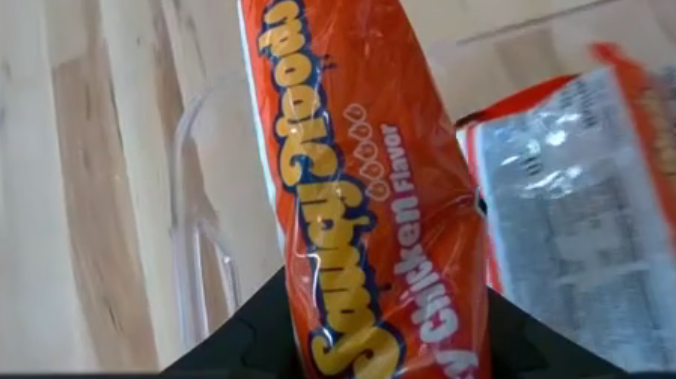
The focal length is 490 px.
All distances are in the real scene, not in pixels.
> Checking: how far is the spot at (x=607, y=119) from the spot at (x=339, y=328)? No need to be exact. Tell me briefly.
It's about 142 mm.
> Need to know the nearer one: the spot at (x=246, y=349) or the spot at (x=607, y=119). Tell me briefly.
The spot at (x=246, y=349), it seems.
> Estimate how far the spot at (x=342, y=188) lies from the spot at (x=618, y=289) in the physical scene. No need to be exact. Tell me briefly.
The distance is about 125 mm.
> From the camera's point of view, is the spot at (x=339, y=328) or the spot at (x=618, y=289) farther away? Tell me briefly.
Probably the spot at (x=618, y=289).
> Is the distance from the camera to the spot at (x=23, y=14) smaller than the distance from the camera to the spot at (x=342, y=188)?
No.
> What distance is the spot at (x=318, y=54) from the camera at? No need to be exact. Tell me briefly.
Looks like 74 mm.
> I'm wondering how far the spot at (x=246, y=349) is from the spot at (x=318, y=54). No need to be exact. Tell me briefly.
roughly 44 mm
